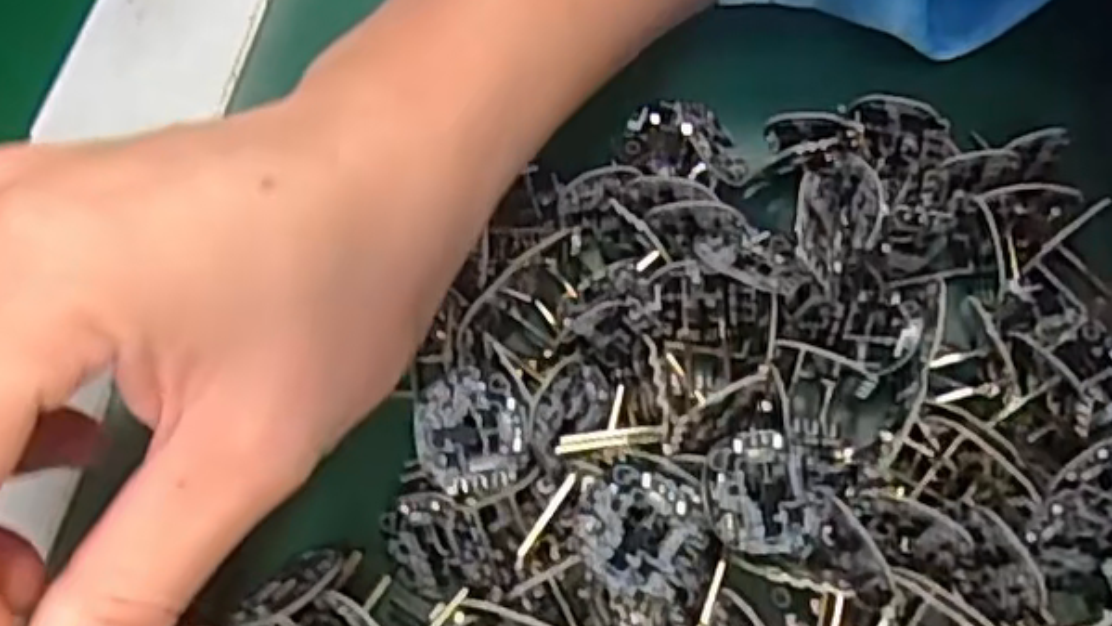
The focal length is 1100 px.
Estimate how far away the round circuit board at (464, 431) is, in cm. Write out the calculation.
Edge pixels: (471, 365), (471, 497)
Physical size ≈ 2.6 cm
Size in pixels = 497 - 365 = 132 px
Distance = focal length × physical size / size in pixels = 1100 × 2.6 / 132 = 21.7 cm
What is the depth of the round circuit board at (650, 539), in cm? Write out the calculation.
Edge pixels: (641, 459), (641, 595)
Physical size ≈ 2.5 cm
Size in pixels = 595 - 459 = 136 px
Distance = focal length × physical size / size in pixels = 1100 × 2.5 / 136 = 20.2 cm
